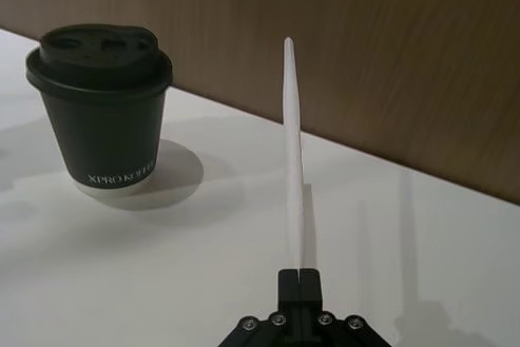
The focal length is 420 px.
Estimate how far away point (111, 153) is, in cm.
27.8
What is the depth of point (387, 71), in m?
0.368
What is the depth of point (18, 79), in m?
0.417
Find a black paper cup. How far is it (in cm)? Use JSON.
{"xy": [102, 77], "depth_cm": 24.2}
